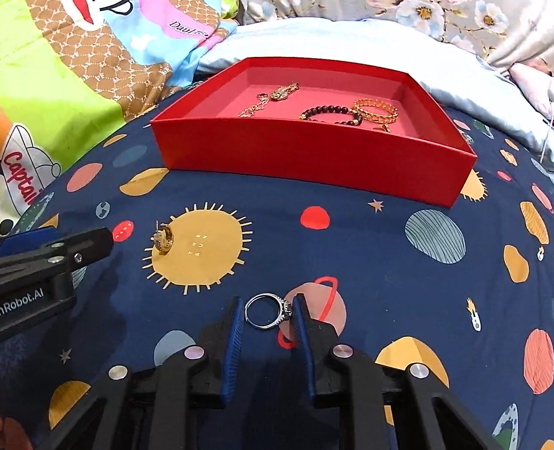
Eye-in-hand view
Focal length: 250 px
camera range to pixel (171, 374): 60 millimetres
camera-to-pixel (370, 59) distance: 381 millimetres
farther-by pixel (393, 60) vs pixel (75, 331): 295 millimetres
